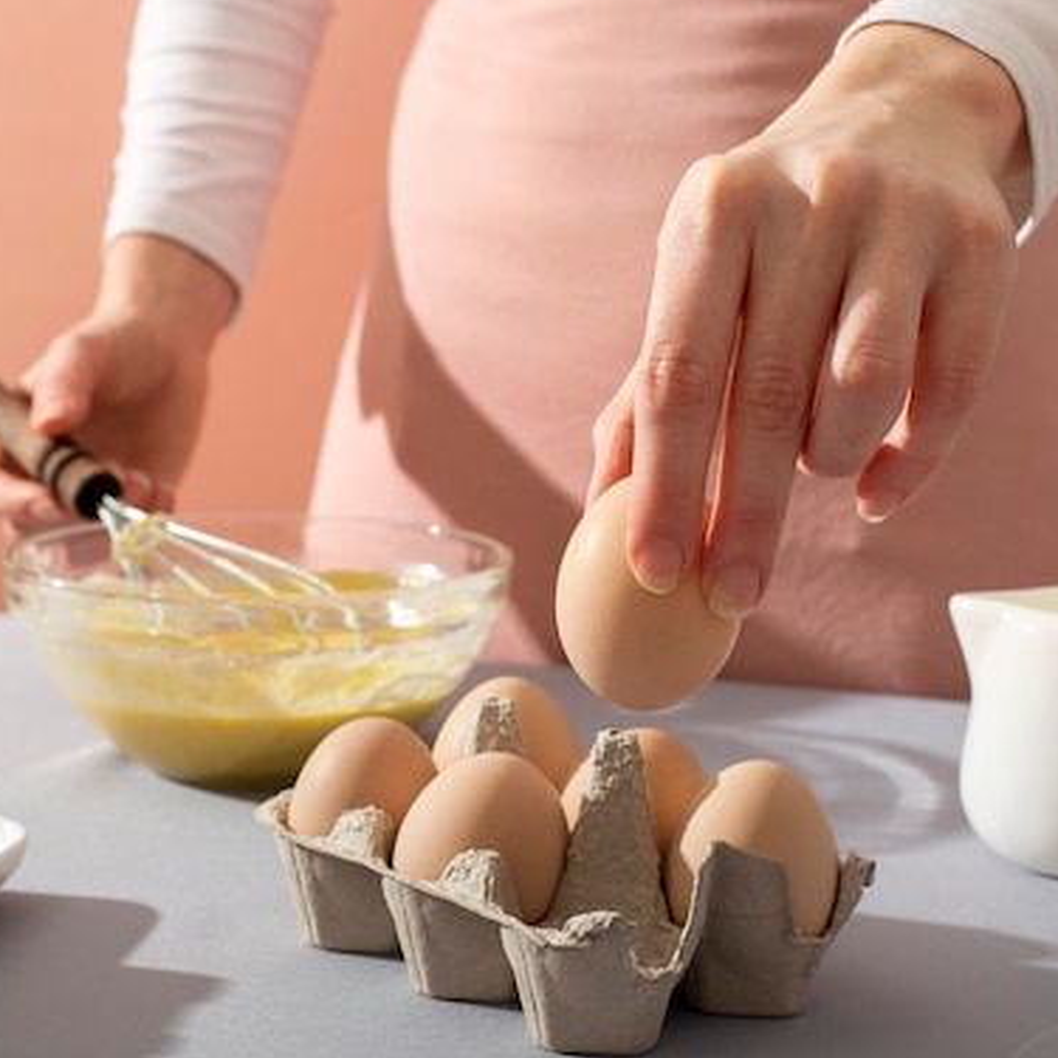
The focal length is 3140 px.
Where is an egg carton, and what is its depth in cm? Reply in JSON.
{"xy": [585, 923], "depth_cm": 75.6}
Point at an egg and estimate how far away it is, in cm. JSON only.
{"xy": [633, 619], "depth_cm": 79.7}
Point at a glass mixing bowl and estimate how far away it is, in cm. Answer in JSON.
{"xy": [258, 644], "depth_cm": 98.8}
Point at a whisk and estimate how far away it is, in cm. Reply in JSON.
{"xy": [105, 503], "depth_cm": 112.4}
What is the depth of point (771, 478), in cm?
77.0
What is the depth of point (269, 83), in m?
1.352
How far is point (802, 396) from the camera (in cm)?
76.9
